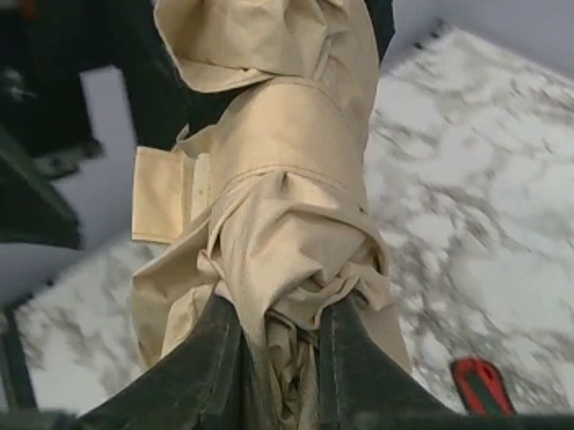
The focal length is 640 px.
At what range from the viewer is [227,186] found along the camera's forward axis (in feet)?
0.445

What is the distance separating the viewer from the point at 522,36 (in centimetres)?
79.7

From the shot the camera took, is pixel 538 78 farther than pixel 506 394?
Yes

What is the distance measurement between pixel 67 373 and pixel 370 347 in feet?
2.247

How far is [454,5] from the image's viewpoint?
0.888 meters

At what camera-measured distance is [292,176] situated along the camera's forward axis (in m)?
0.127

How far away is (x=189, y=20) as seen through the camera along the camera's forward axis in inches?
6.04

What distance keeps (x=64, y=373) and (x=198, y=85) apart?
647 mm

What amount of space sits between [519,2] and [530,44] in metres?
0.057

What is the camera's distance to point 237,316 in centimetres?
12.0

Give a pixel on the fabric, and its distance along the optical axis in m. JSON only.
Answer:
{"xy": [266, 196], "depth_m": 0.124}

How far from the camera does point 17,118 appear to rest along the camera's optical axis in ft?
0.984

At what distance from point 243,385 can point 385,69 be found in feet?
2.725

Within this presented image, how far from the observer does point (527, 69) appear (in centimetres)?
79.1

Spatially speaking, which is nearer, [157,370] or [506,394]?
[157,370]

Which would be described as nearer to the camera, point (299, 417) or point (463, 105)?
point (299, 417)

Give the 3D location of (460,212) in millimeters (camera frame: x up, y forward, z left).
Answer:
(3, 677, -186)

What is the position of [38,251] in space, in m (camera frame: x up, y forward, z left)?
(-0.048, 0.858, 0.327)
